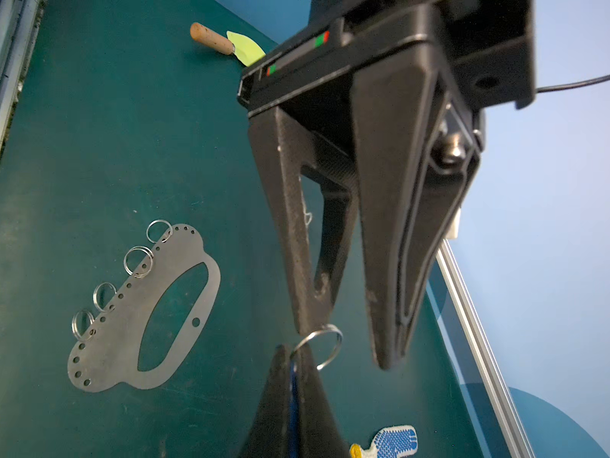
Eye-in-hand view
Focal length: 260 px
depth from camera for the surface at [121, 270]
No need to be exact. 9 inches.
Tell me how far into the scene the surface at [179, 100] sits, measured from the camera. No need to be exact. 13 inches.
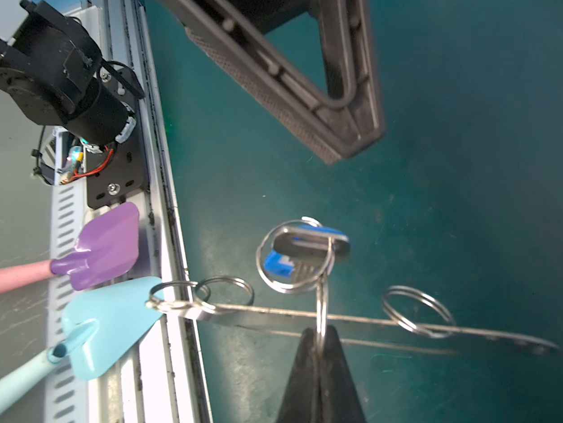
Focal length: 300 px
depth from camera for the surface at [549, 63]
No need to be exact. 12 inches.
Tell me how far into the scene the surface at [21, 55] sits, measured from the camera. No need to be exact. 10 inches.
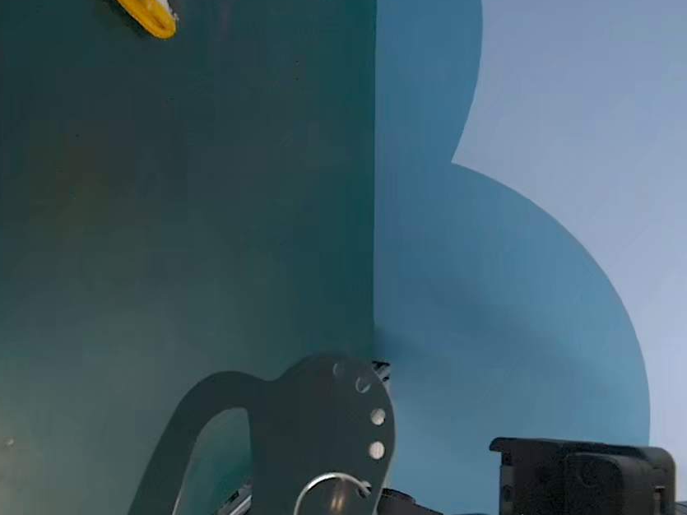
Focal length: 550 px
depth from camera for the surface at [73, 186]
No need to be exact. 11 inches.
Tell me how far into the scene the surface at [15, 489] sits, measured from the camera. No need to be exact. 10 inches.
